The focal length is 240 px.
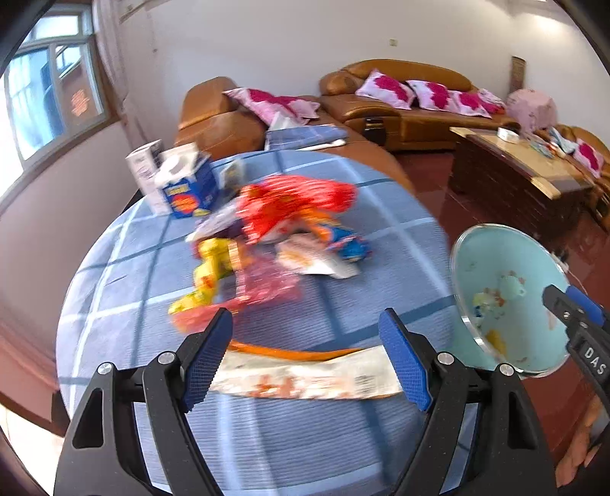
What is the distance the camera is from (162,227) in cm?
34.2

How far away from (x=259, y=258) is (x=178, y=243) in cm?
15.6

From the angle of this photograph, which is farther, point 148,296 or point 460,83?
point 460,83

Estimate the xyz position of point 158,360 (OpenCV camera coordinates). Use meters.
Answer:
(-0.052, 0.039, 0.065)

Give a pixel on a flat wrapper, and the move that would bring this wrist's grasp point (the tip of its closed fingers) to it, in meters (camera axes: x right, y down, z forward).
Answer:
(305, 376), offset (0.000, 0.050, 0.013)

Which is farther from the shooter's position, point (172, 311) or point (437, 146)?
point (437, 146)

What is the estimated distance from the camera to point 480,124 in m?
1.549

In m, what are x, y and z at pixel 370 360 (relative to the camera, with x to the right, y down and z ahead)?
(0.041, 0.070, 0.134)

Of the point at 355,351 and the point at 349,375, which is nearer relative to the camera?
the point at 349,375

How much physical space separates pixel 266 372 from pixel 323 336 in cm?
5.5

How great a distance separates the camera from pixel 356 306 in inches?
7.79

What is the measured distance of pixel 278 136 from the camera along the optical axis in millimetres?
1074

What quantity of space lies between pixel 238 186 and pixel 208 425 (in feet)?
1.097

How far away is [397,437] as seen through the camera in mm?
112

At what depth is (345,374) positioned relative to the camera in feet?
0.433

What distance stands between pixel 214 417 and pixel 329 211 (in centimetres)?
20.9

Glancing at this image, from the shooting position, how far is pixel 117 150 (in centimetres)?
151.4

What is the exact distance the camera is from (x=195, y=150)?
30.4cm
